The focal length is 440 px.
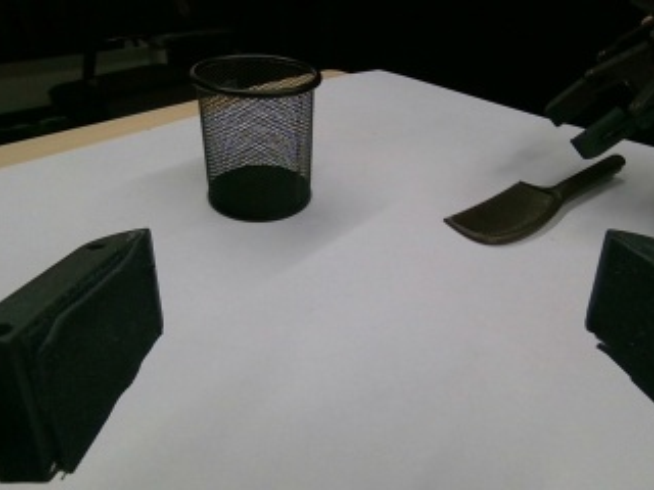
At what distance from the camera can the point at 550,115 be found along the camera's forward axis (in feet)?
1.31

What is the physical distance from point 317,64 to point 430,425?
4.925 feet

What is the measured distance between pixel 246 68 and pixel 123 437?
0.26m

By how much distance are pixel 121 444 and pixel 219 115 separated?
19.8cm

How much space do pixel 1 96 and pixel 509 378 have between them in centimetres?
173.0

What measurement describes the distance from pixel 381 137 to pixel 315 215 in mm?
174

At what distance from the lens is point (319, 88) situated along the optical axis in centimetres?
60.9

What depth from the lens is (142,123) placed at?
0.52m

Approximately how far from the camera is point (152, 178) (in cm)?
38.0

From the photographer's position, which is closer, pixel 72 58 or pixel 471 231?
pixel 471 231

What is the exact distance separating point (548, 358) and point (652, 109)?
0.21 m

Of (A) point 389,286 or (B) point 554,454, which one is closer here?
(B) point 554,454

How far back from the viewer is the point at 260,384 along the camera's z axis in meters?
0.22

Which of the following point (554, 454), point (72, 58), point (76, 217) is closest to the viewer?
point (554, 454)

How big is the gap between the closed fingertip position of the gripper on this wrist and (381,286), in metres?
0.17

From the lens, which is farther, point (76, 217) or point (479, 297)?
point (76, 217)

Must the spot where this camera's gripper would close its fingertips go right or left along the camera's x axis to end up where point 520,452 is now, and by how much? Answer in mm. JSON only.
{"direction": "right", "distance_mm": 73}

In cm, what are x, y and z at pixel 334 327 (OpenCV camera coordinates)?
(0.4, 4.7, 25.4)

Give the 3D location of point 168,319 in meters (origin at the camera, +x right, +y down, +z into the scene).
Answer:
(-0.089, 0.042, 0.253)

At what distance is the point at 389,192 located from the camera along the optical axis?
1.258 feet

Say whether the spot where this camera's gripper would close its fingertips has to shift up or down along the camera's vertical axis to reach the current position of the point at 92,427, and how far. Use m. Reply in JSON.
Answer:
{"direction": "down", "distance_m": 0.024}

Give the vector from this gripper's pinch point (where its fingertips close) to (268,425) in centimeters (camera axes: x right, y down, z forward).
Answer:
(-4.1, 7.6, 9.1)

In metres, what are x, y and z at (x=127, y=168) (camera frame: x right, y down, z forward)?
(-0.174, -0.067, 0.393)

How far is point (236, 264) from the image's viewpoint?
29.5 cm

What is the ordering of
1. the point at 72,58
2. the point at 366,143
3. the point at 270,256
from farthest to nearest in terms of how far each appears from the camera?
the point at 72,58 → the point at 366,143 → the point at 270,256

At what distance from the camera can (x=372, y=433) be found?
0.20 metres

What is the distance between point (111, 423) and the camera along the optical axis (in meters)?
0.20
